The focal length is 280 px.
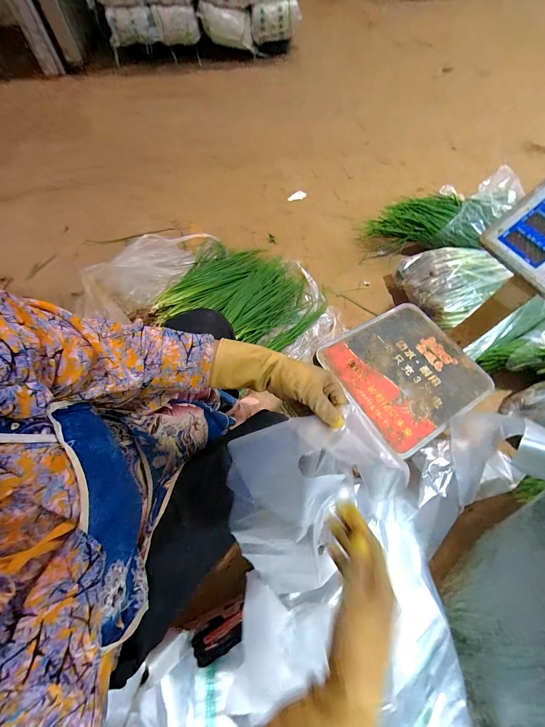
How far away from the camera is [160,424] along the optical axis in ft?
1.402

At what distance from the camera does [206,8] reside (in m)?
1.602

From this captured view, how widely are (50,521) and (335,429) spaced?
27.2 centimetres

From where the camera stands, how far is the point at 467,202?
0.949 metres

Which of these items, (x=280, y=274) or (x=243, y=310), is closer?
(x=243, y=310)

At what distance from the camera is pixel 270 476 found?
328mm

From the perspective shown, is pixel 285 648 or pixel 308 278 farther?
pixel 308 278

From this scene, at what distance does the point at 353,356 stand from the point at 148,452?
0.468m

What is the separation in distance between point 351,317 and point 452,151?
3.803 ft

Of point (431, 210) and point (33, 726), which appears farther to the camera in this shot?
point (431, 210)

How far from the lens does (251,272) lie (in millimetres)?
1066

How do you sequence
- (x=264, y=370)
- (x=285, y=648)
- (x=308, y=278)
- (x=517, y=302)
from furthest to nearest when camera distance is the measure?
(x=308, y=278), (x=517, y=302), (x=285, y=648), (x=264, y=370)

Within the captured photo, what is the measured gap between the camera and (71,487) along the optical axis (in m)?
0.224

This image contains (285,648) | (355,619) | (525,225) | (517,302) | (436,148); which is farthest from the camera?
(436,148)

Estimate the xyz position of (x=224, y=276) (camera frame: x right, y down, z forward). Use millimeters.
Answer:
(-183, -329, 1065)

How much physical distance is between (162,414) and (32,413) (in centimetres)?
22.9

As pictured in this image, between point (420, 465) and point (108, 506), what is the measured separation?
0.576m

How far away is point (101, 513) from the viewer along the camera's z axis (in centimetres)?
23.8

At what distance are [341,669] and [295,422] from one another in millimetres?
198

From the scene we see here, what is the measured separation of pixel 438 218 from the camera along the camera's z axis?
3.273 ft

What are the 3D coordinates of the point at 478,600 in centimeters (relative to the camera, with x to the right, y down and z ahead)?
(36.3, 41.8, 49.8)

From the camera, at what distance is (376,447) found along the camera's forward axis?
30.8 centimetres

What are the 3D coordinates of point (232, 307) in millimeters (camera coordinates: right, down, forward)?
(-136, -191, 958)
